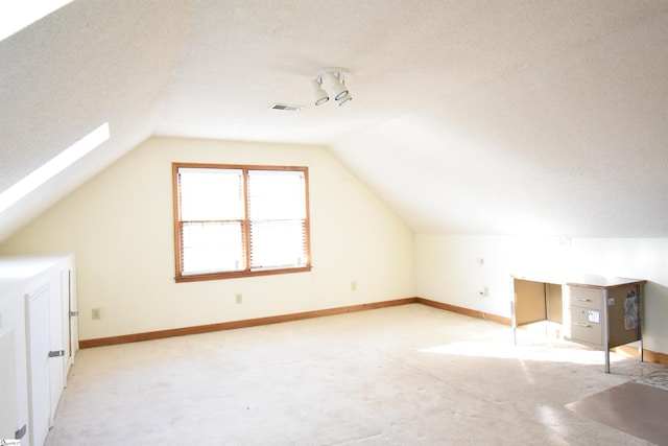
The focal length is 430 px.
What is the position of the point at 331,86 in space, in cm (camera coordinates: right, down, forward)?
(-2, -102, 322)

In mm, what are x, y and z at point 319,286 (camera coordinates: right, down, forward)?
(-189, 852, 5762)

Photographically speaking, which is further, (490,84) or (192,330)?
(192,330)

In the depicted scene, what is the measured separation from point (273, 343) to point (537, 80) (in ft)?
11.3

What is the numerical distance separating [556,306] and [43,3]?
4800 millimetres

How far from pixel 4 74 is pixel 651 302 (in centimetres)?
453

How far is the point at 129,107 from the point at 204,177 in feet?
7.91

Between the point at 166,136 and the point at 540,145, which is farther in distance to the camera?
the point at 166,136

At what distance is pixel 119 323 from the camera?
4.66 metres

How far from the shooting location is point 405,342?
14.7 feet

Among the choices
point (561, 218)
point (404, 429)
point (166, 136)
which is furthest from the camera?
point (166, 136)

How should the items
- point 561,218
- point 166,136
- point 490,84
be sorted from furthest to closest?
point 166,136, point 561,218, point 490,84

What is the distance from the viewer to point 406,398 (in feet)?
10.1

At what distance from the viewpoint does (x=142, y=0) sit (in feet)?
4.89

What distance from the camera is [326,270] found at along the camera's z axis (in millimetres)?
5820

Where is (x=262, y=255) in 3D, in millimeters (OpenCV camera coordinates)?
(-909, 411, 5473)

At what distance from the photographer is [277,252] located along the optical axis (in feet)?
18.3

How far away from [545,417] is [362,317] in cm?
309

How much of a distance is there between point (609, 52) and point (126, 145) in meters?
3.99

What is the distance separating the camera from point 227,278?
518 centimetres

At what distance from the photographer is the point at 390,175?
536 cm

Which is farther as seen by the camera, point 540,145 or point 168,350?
point 168,350

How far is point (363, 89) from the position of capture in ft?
10.9
